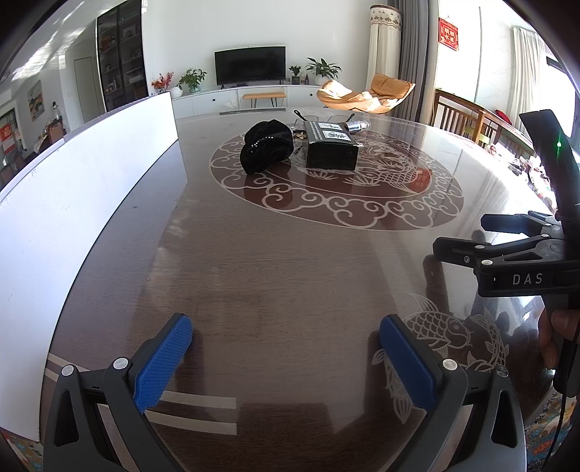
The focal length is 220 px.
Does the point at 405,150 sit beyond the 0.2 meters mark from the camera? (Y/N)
Y
